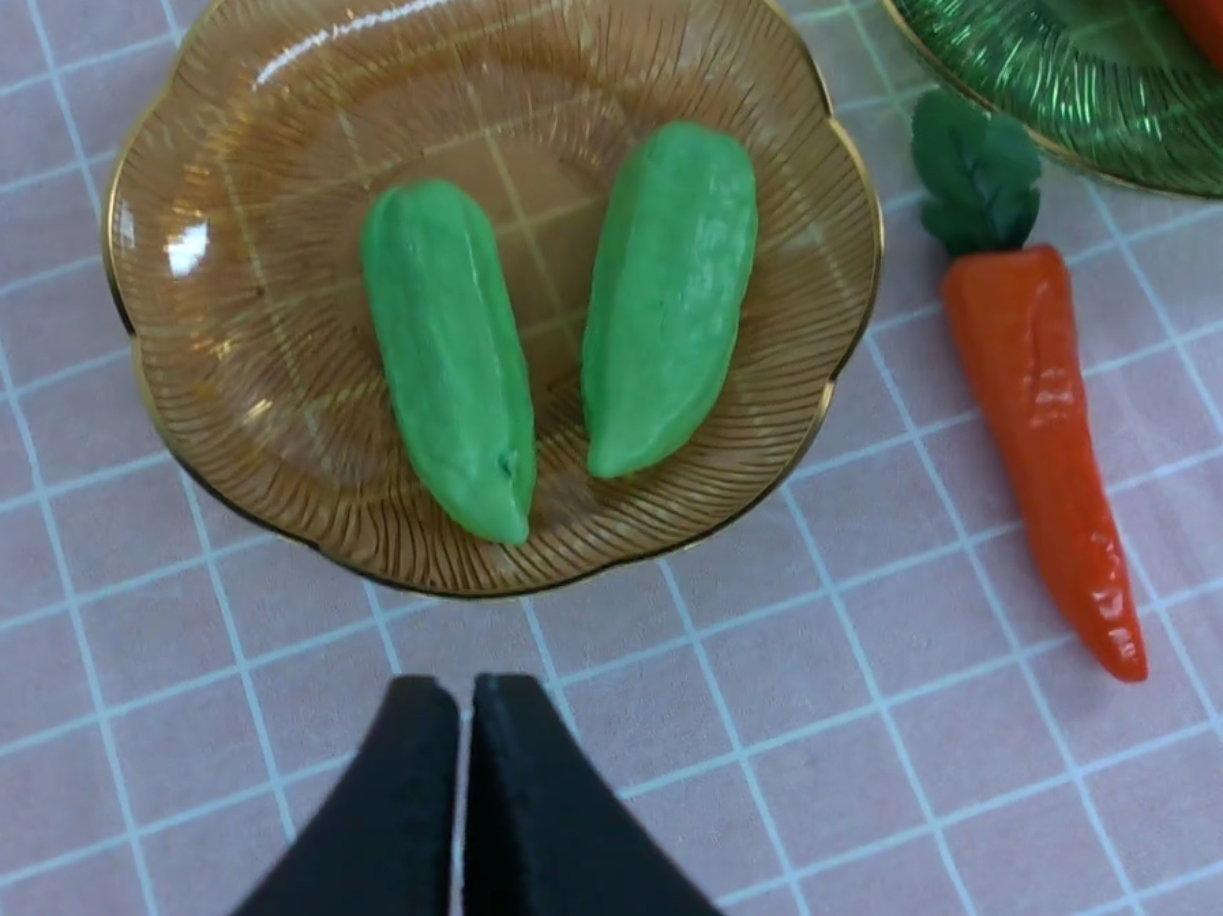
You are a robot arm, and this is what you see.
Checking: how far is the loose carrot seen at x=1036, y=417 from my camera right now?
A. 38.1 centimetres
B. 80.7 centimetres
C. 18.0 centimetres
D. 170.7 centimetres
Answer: A.
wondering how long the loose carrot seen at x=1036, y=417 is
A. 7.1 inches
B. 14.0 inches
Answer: A.
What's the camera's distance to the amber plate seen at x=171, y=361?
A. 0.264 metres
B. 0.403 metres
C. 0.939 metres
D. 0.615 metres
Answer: B.
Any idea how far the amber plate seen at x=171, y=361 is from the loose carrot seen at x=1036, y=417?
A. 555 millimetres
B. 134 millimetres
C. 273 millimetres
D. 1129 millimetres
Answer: C.
